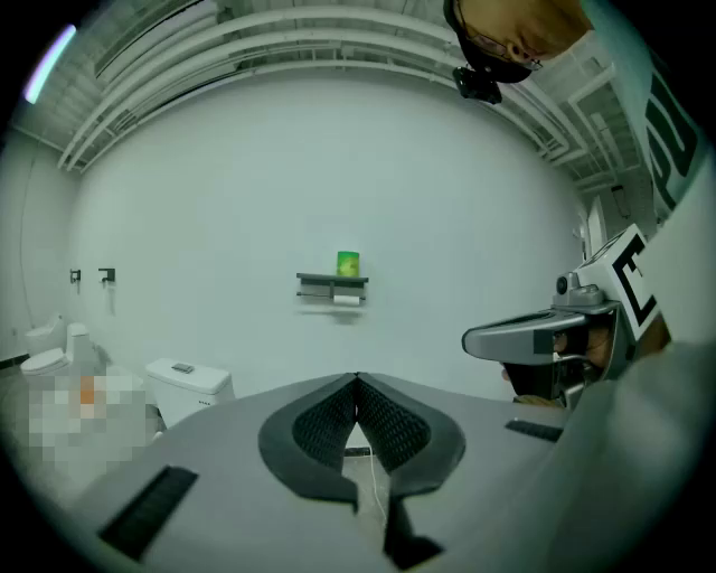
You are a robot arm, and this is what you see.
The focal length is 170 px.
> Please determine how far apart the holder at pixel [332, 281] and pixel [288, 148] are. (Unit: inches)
29.0 inches
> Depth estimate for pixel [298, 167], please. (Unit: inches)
27.4 inches
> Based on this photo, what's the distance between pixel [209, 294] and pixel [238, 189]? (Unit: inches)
21.1 inches
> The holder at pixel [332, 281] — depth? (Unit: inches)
26.2 inches
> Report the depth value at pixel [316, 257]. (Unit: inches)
28.8 inches
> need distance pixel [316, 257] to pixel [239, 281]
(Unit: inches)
14.7 inches
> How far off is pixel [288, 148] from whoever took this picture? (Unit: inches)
26.9 inches
